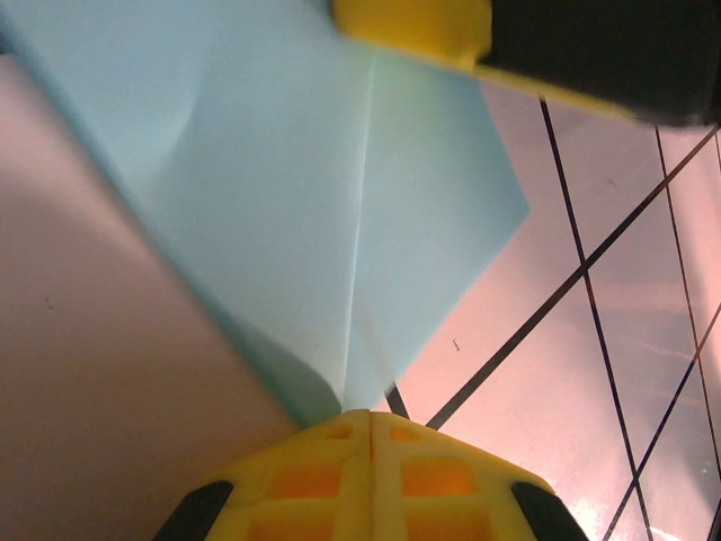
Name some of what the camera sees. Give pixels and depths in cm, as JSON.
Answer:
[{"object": "sheet", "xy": [316, 192], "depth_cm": 9.2}]

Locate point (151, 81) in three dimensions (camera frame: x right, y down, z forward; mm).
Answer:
(-34, -31, 72)

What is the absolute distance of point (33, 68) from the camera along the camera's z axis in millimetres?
62

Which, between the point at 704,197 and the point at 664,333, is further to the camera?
the point at 704,197

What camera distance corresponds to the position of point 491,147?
130mm

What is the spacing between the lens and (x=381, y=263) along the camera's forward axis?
10.2 cm

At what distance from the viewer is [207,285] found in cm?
7.7

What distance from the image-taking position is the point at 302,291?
0.09 metres

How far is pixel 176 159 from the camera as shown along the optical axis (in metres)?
0.07

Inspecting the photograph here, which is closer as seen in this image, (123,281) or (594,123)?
(123,281)

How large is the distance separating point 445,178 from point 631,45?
5.5 centimetres

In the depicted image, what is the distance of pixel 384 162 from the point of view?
10.4 cm

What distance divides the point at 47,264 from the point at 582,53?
85 mm

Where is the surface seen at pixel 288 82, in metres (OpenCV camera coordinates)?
(-0.014, -0.038, 0.088)

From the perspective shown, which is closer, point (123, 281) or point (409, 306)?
point (123, 281)

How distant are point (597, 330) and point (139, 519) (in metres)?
0.16

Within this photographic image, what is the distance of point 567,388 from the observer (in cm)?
15.4

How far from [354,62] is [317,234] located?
0.132ft
